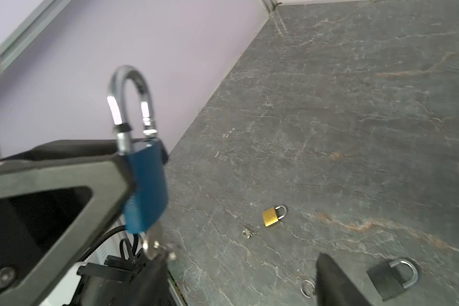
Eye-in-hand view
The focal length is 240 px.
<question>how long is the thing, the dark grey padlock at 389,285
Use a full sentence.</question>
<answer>The estimated length of the dark grey padlock at 389,285 is 0.053 metres.</answer>
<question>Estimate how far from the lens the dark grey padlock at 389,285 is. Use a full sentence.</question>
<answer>The photo places the dark grey padlock at 389,285 at a depth of 0.283 metres.</answer>
